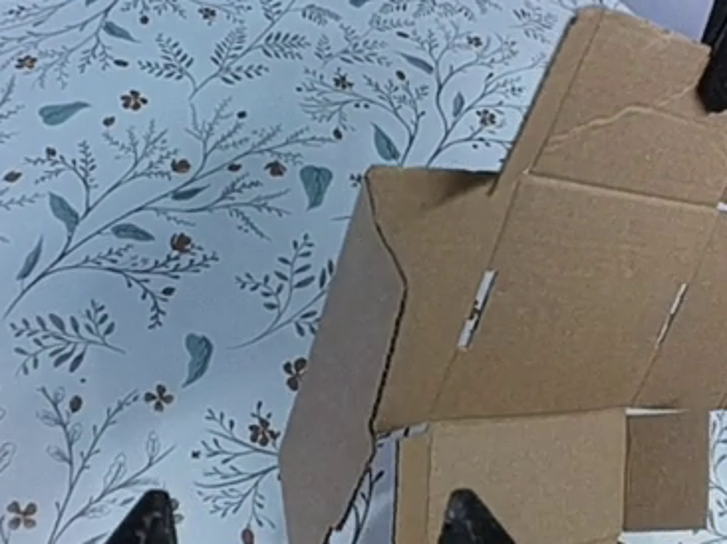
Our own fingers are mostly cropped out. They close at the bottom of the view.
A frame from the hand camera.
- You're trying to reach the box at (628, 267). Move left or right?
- Right, no doubt.
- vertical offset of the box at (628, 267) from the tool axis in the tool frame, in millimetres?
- Move the gripper 37 mm down.
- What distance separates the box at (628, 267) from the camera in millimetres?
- About 223 mm from the camera.
